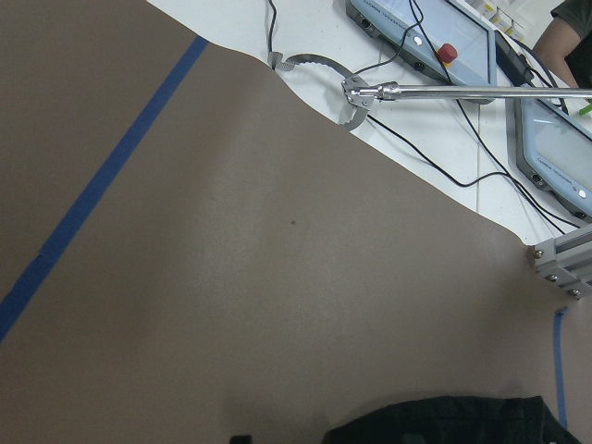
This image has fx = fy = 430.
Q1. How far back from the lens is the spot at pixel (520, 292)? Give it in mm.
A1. Approx. 399 millimeters.

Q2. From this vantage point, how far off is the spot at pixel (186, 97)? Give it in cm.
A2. Approx. 30.9 centimeters.

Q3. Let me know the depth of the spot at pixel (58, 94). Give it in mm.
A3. Approx. 263 millimeters.

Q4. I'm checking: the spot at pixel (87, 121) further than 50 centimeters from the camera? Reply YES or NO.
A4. NO.

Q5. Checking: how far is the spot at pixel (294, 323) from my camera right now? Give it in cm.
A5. Approx. 27.5 centimeters.

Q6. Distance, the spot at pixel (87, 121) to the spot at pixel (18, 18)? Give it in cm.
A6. Approx. 8.3 centimeters.

